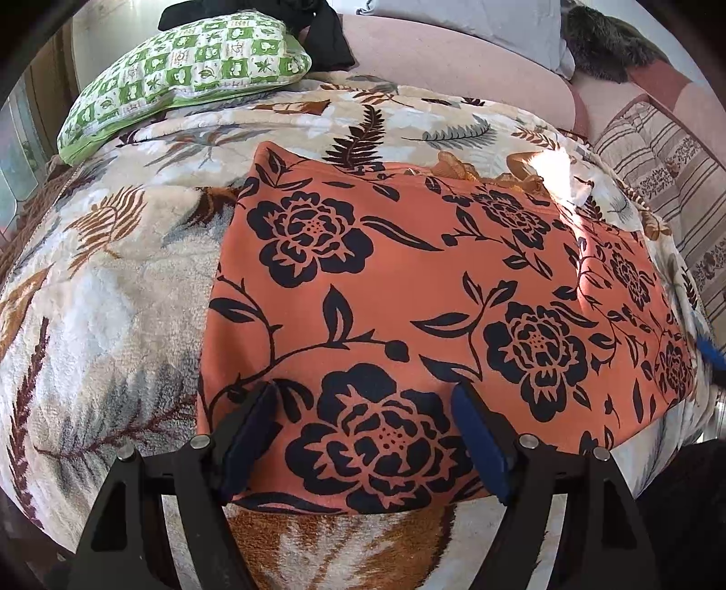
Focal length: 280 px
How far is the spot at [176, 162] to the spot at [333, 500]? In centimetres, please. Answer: Approximately 37.4cm
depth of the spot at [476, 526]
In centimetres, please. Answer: Approximately 11.1cm
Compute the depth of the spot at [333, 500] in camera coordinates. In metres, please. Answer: Approximately 0.095m
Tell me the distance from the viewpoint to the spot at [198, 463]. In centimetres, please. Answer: Approximately 6.1cm
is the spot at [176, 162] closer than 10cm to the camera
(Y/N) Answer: N
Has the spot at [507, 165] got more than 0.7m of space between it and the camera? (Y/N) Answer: N
